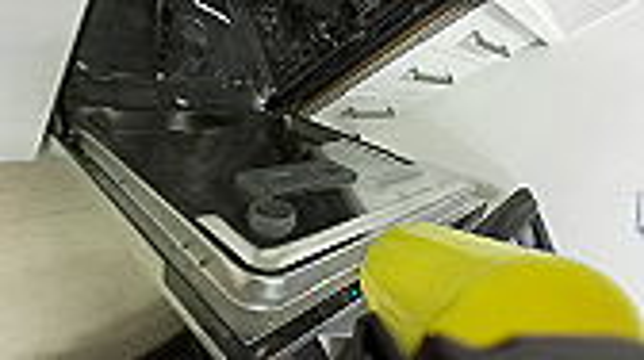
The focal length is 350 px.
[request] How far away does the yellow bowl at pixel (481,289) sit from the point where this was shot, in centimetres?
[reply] 11.9 cm
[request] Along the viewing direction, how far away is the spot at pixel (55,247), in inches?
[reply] 30.9 in
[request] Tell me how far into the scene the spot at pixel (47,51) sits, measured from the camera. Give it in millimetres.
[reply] 528 mm
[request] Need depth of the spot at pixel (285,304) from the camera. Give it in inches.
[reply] 13.4 in
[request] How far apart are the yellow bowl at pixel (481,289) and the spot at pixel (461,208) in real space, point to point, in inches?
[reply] 22.2 in
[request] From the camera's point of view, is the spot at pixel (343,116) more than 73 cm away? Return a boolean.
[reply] true
